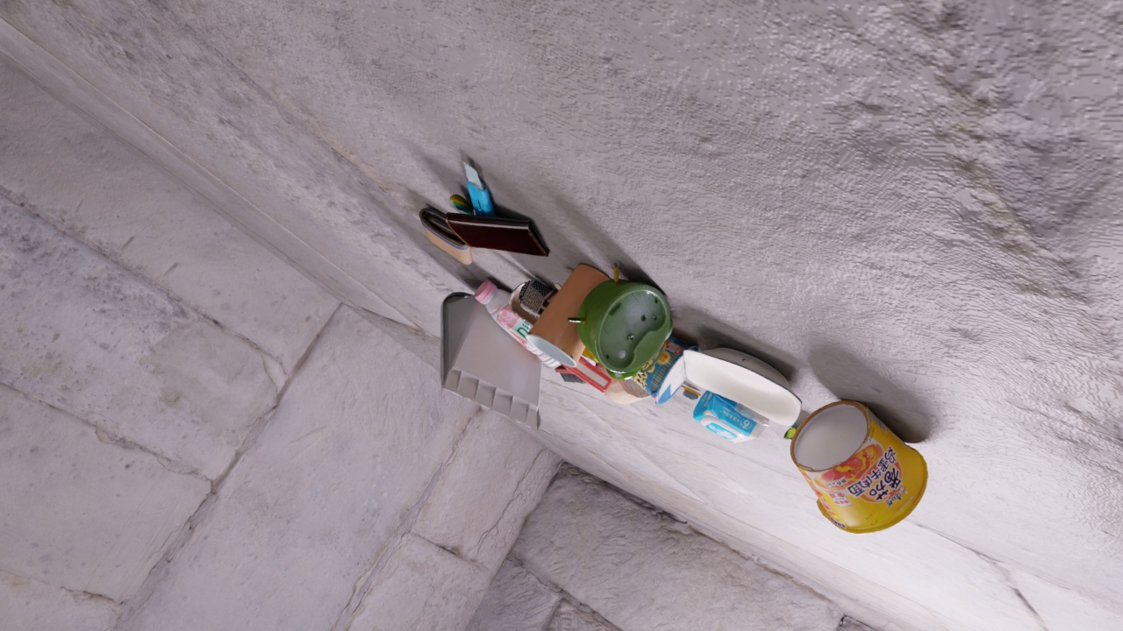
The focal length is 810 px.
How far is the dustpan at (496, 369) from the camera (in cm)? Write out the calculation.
Edges: (449, 294), (537, 428)
True size ≈ 30.1 cm
Size in the image = √((537 − 449)² + (428 − 294)²) = 160 px
Distance = focal length × true size / size in the image = 810 × 30.1 / 160 = 152.4 cm
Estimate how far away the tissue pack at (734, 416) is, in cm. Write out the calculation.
Edges: (696, 402), (761, 434)
True size ≈ 10.9 cm
Size in the image = √((761 − 696)² + (434 − 402)²) = 72 px
Distance = focal length × true size / size in the image = 810 × 10.9 / 72 = 122.6 cm
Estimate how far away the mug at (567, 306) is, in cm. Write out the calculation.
Edges: (599, 270), (548, 355)
True size ≈ 13.3 cm
Size in the image = √((599 − 548)² + (355 − 270)²) = 99 px
Distance = focal length × true size / size in the image = 810 × 13.3 / 99 = 108.8 cm
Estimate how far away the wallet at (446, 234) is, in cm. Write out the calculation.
Edges: (423, 208), (467, 265)
True size ≈ 11.3 cm
Size in the image = √((467 − 423)² + (265 − 208)²) = 72 px
Distance = focal length × true size / size in the image = 810 × 11.3 / 72 = 127.1 cm
